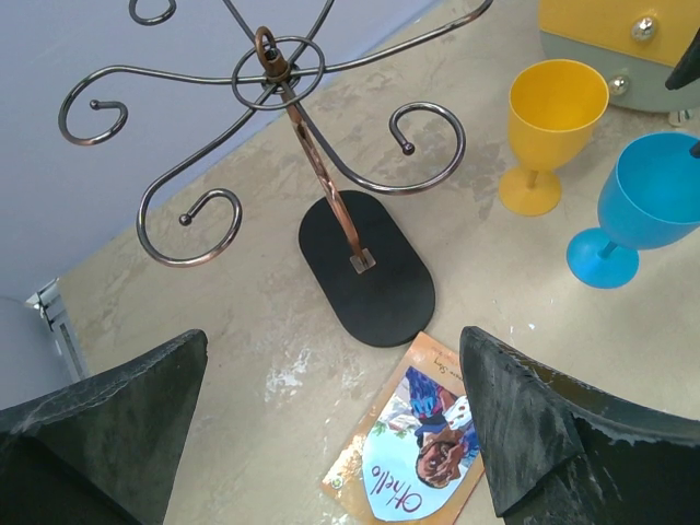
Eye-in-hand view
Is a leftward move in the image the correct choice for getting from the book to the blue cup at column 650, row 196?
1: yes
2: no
2
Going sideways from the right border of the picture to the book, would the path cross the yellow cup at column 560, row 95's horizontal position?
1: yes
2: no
1
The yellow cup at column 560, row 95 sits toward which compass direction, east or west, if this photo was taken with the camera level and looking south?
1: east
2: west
2
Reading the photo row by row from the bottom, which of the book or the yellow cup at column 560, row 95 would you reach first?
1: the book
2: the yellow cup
1
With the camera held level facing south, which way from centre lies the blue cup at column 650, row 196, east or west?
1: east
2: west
2
